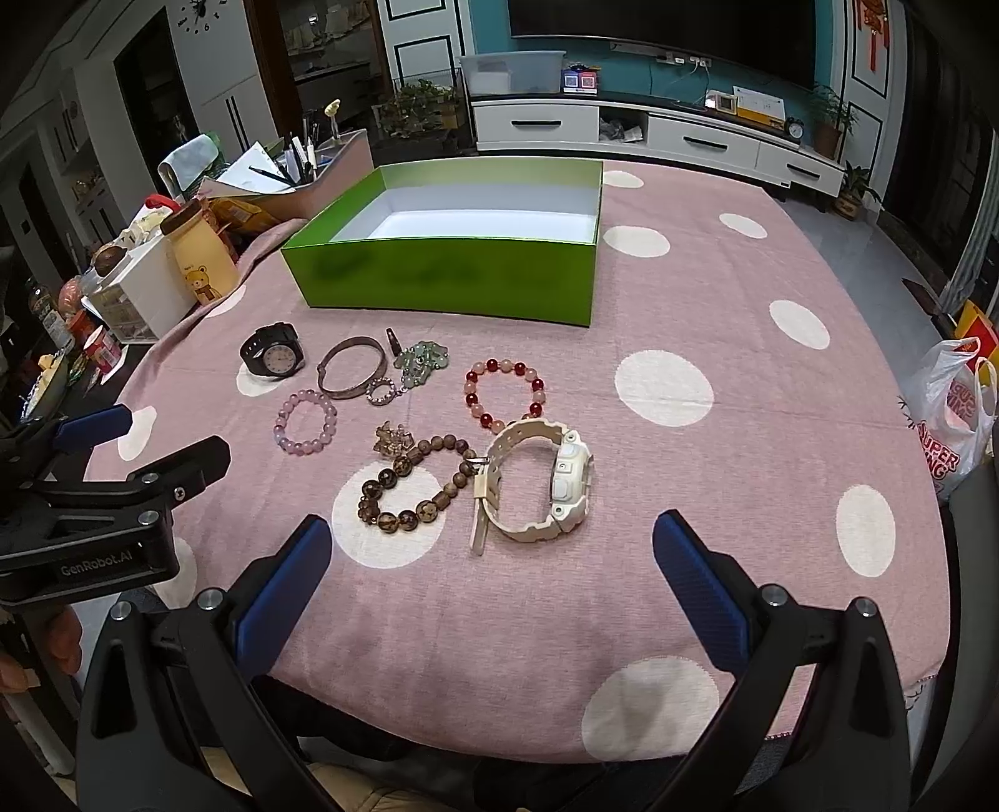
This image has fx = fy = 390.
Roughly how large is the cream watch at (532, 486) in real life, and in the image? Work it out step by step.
Real size: about 6.7 cm
Edge pixels: (530, 542), (535, 418)
Apparent size = sqrt((535 - 530)^2 + (542 - 418)^2) = 124 px
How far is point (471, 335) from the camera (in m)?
0.29
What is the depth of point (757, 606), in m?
0.06
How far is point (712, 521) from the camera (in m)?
0.19
